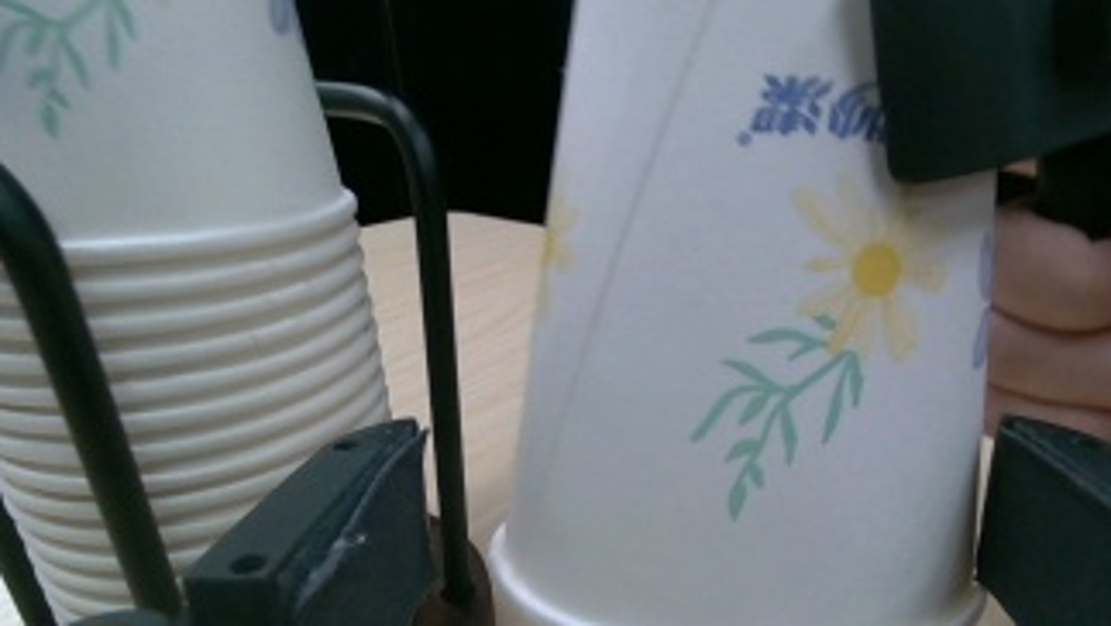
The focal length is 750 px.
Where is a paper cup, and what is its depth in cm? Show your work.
Position in the image: (737, 534)
Edges: (537, 333), (980, 345)
Size in the image = sqrt((980 - 537)^2 + (345 - 333)^2) = 443 px
Actual size ≈ 5.2 cm
Depth = focal length * actual size / size in the image = 750 * 5.2 / 443 = 8.8 cm
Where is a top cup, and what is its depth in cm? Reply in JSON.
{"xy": [149, 94], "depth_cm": 10.7}
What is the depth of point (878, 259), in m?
0.08
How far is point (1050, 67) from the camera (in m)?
0.07
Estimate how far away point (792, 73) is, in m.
0.07
